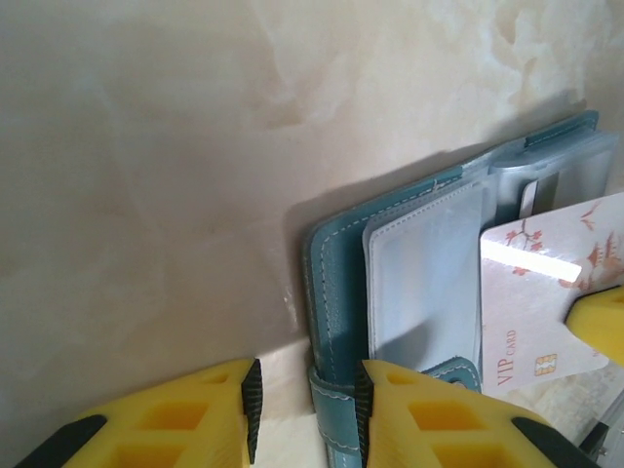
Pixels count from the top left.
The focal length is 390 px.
[request] The pale pinkish-white credit card at column 546, row 292 and point column 374, row 25: distance? (in centimetres)
[reply] 11.1 cm
[request] Please identify which of the pale pinkish-white credit card at column 546, row 292 and the teal closing strap at column 341, row 419 is nearest the camera.
[reply] the teal closing strap
[request] Checking: how far is point column 245, row 310 from my camera right now? (in centimetres)
[reply] 8.7 cm
[request] From the viewpoint of this shot, is point column 458, row 448 under 10 cm away?
[reply] yep
